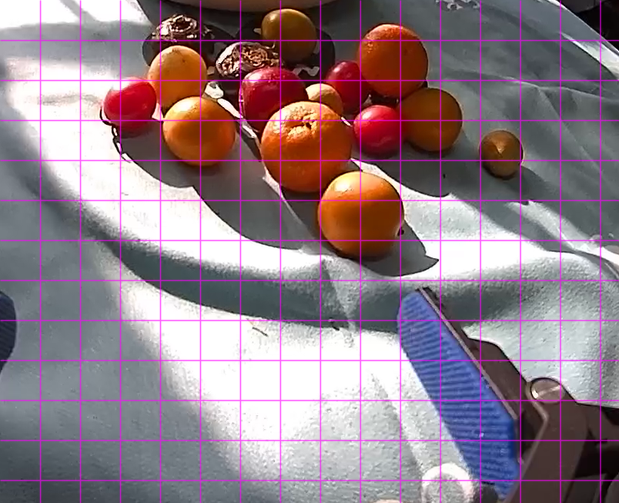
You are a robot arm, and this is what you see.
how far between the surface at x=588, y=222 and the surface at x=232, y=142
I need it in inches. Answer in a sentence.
The Euclidean distance from the surface at x=588, y=222 to the surface at x=232, y=142 measures 8.8 in.
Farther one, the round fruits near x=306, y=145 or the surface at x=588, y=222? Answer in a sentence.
Between the round fruits near x=306, y=145 and the surface at x=588, y=222, the greater distance from the camera belongs to the surface at x=588, y=222.
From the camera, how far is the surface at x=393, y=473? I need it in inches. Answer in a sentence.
The distance from the camera to the surface at x=393, y=473 is 5.9 in.
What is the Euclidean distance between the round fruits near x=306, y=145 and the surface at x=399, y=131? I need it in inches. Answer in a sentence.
The round fruits near x=306, y=145 and the surface at x=399, y=131 sit about 2.8 in from each other.
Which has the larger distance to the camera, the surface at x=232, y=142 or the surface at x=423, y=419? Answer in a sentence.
For the surface at x=232, y=142 versus the surface at x=423, y=419, the deeper object is the surface at x=232, y=142.
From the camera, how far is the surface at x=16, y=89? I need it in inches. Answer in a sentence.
The surface at x=16, y=89 lies at roughly 10.0 in from the camera.
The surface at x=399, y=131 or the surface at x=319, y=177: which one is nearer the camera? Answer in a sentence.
Between the surface at x=399, y=131 and the surface at x=319, y=177, the lens is nearest to the surface at x=319, y=177.
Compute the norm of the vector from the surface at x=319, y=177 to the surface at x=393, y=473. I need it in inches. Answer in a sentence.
The vector from the surface at x=319, y=177 to the surface at x=393, y=473 has a length of 5.6 in.
